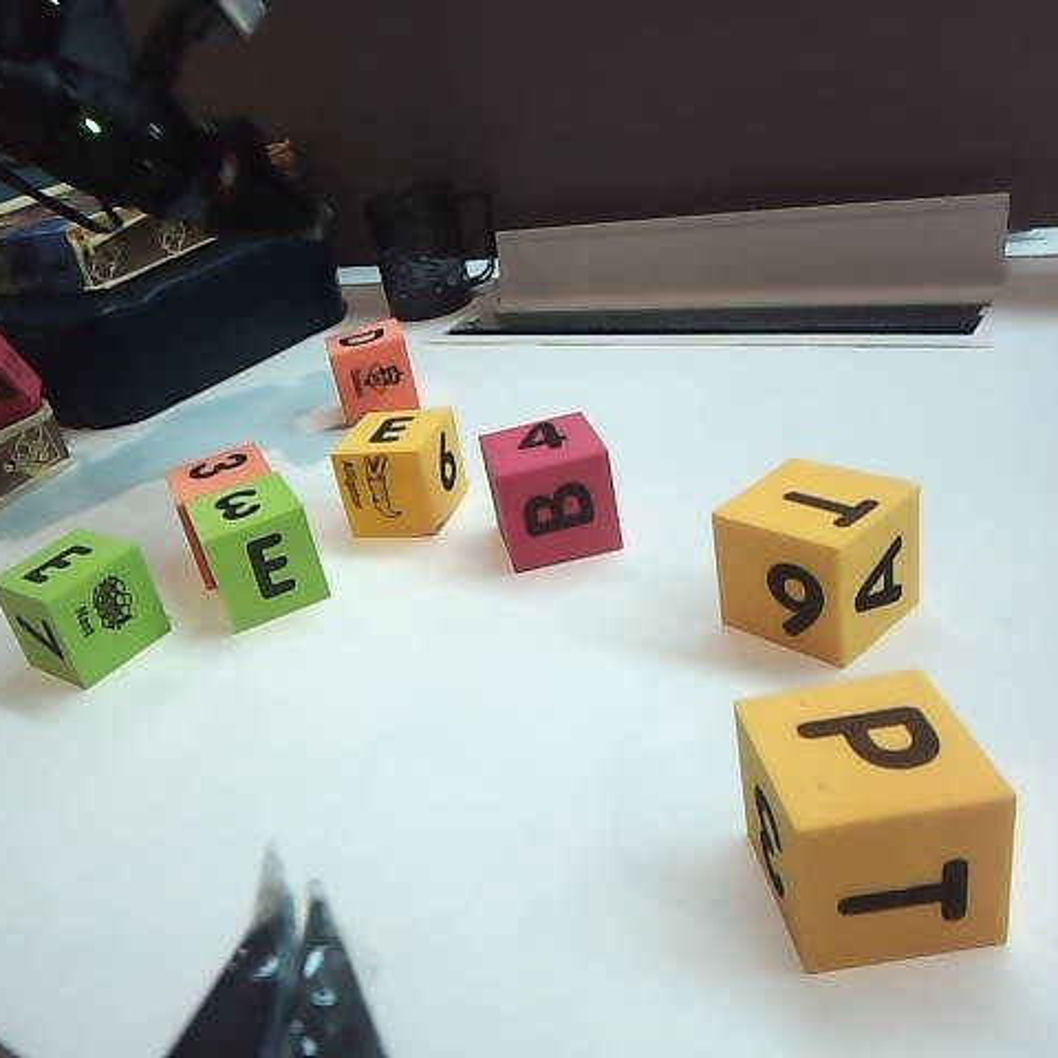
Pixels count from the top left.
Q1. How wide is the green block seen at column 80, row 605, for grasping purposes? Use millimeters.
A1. 68 millimeters

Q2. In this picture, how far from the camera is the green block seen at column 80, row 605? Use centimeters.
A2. 44.8 centimeters

